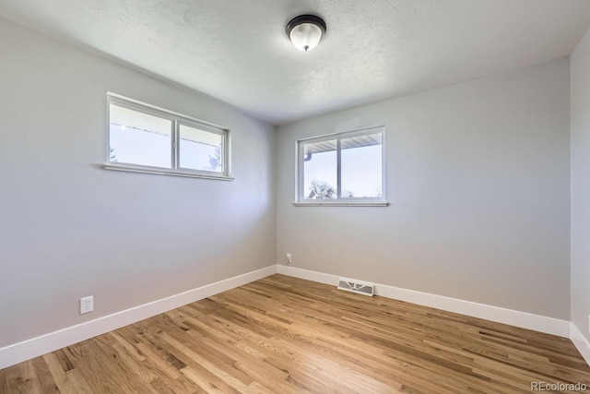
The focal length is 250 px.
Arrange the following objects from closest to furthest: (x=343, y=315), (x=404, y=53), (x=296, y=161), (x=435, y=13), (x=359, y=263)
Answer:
1. (x=435, y=13)
2. (x=404, y=53)
3. (x=343, y=315)
4. (x=359, y=263)
5. (x=296, y=161)

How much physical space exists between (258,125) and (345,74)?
1.68 m

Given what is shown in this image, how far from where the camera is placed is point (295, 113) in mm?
3469

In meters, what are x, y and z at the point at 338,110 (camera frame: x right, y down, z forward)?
(0.58, -1.15, 3.31)

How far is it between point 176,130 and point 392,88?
2380 millimetres

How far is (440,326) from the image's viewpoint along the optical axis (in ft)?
7.31

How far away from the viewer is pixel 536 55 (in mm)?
2064

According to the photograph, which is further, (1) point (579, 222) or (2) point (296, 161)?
(2) point (296, 161)

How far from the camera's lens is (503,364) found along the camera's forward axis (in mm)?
1689

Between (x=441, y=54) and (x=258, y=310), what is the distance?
2874 millimetres

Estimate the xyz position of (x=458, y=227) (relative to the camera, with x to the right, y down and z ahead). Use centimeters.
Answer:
(166, 31, 253)

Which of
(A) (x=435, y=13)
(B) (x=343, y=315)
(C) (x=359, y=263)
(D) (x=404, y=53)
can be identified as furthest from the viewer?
(C) (x=359, y=263)

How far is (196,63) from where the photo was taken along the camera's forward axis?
2.20 metres

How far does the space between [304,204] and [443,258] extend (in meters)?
1.84

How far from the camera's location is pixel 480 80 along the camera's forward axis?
242cm

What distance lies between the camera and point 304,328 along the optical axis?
2.19m

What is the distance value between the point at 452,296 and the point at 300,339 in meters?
1.65

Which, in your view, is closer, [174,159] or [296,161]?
[174,159]

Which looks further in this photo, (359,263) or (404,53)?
(359,263)

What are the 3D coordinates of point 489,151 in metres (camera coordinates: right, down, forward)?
(1.87, -0.43, 2.38)

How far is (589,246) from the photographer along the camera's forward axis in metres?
1.71

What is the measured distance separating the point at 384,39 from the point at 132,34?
1.86 m

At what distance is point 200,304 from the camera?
273 cm
